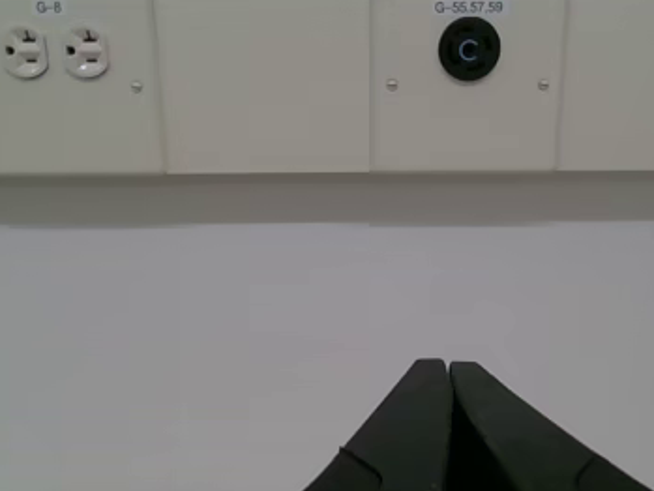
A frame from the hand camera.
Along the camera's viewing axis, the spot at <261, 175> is 57cm out.
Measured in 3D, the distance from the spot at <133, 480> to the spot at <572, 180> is 47cm.
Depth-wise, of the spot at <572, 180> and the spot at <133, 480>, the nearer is the spot at <572, 180>.
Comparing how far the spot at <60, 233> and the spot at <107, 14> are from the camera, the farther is the spot at <60, 233>.
